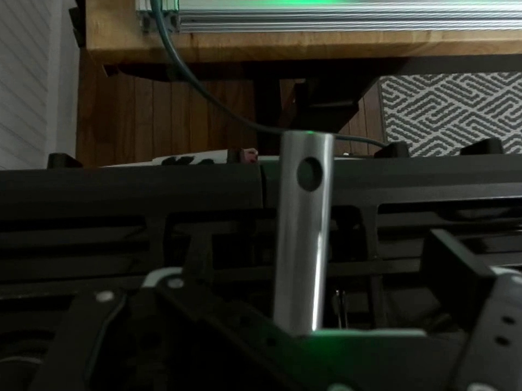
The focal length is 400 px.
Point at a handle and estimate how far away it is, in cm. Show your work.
Location: (303, 245)
Edges: (276, 231), (328, 233)
Span in pixels = √((328 - 276)² + (233 - 231)²) = 52 px
Real span ≈ 2.2 cm
Depth = focal length × real span / span in pixels = 400 × 2.2 / 52 = 16.9 cm
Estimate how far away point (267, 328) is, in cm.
8.9
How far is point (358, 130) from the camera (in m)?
1.352
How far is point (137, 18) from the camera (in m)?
0.386
